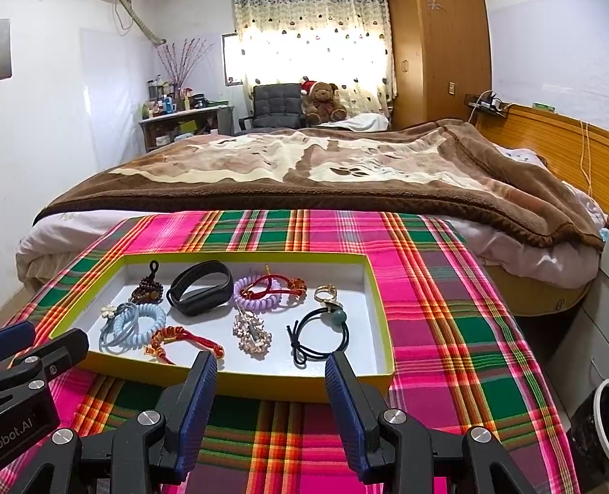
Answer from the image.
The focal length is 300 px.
Say which is more distant from the camera: the shallow yellow-rimmed tray at pixel (382, 320) or the point at (324, 46).
Options: the point at (324, 46) | the shallow yellow-rimmed tray at pixel (382, 320)
=> the point at (324, 46)
So how far away from us is the pearl clip at pixel (252, 335) in this picture?
Options: 4 inches | 9 inches
=> 9 inches
Could you estimate how far the point at (278, 52) is from the camera?
Options: 129 inches | 90 inches
=> 90 inches
The green bead at pixel (338, 318) is how far from the camera?
Options: 6 inches | 10 inches | 15 inches
=> 10 inches
Give me the range from the camera to the point at (458, 113).
Options: 68 inches | 32 inches | 15 inches
=> 68 inches
How far into the scene is the point at (267, 361), counting from the camera?
Options: 61 inches | 16 inches | 8 inches | 31 inches
=> 8 inches
which one is more distant the point at (339, 102) or the point at (469, 387)
Options: the point at (339, 102) | the point at (469, 387)
=> the point at (339, 102)
